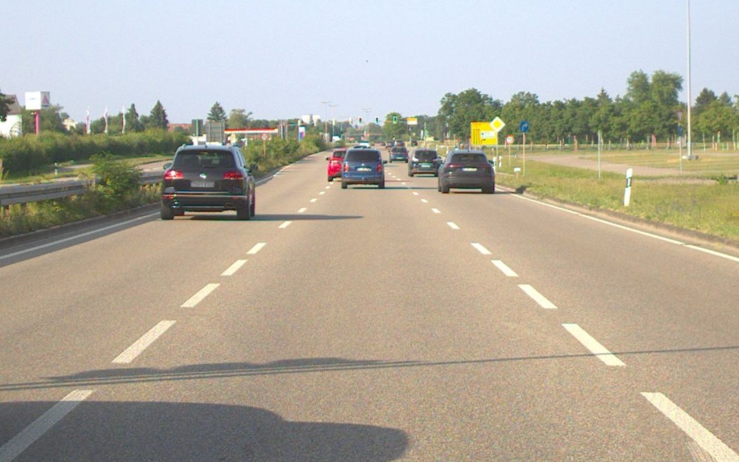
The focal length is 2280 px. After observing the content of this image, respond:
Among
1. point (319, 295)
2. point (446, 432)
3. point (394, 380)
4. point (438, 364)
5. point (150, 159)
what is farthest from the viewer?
point (150, 159)

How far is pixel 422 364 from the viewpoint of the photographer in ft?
54.0

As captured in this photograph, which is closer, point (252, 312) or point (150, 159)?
point (252, 312)

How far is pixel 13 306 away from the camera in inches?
877

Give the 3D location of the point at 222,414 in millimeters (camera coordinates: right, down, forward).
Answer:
(-852, 1058, 13247)

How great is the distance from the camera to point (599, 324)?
2029 centimetres

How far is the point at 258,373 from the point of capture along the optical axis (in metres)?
15.6

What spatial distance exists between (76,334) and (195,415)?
582 centimetres

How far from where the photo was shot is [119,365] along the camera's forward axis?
53.3ft

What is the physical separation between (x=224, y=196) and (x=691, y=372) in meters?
33.6

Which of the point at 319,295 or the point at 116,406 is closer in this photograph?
the point at 116,406

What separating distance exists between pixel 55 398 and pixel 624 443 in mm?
3890

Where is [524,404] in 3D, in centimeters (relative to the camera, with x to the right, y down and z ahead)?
(95, 105, 1388)

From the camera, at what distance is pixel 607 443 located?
1197cm

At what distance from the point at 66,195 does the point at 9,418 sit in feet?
106

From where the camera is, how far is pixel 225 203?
49323mm

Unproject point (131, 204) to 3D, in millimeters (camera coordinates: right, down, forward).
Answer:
(-5384, -596, 51639)

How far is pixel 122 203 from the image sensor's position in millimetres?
49923

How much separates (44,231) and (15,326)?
62.5 feet

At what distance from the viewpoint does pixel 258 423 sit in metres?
12.9

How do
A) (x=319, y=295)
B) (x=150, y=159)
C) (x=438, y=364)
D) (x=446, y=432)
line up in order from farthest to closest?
(x=150, y=159)
(x=319, y=295)
(x=438, y=364)
(x=446, y=432)

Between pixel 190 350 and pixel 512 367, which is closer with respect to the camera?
pixel 512 367

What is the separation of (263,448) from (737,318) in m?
10.3
